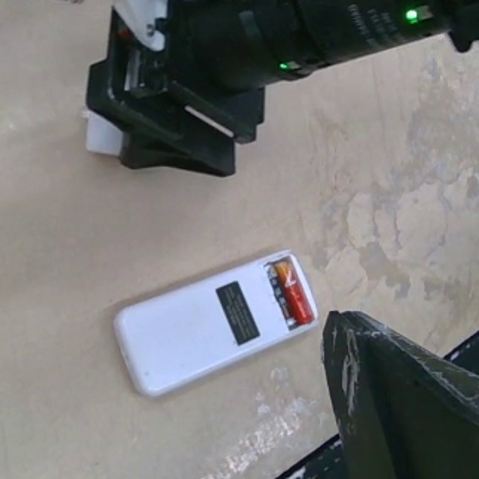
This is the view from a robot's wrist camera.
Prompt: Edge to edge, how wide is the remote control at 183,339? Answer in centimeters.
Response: about 5.4 centimeters

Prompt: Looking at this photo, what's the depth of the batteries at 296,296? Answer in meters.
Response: about 0.418 meters

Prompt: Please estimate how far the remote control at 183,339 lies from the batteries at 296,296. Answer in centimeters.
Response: about 8.8 centimeters

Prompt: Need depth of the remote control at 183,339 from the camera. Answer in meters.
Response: about 0.376 meters

